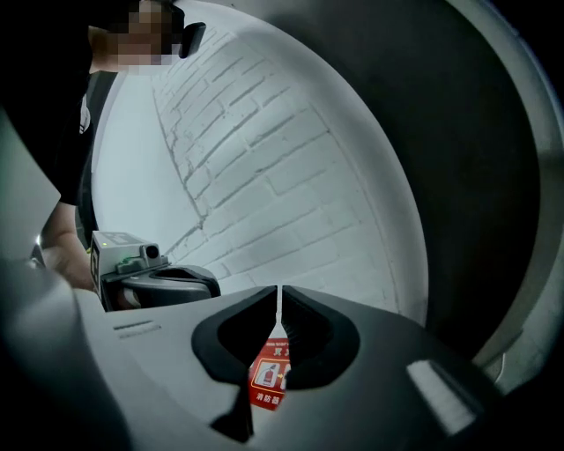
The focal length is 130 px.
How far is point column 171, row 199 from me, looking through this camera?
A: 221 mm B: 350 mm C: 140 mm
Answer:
B
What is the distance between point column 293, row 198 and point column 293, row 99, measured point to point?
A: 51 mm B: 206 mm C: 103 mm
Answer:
B
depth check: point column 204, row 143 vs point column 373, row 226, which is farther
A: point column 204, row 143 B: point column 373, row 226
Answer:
A
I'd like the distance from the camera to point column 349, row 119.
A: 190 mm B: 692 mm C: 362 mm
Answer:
A
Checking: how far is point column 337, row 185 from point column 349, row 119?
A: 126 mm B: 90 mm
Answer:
A
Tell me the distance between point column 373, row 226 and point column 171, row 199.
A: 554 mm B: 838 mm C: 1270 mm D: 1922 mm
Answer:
A
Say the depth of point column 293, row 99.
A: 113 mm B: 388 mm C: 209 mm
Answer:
C
